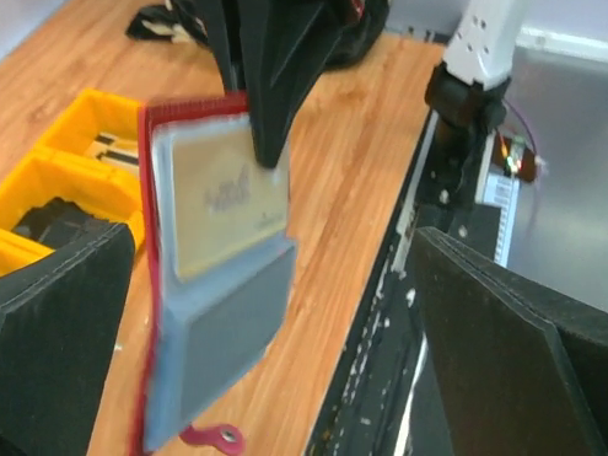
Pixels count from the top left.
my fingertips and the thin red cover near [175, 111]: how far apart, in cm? 6.9 cm
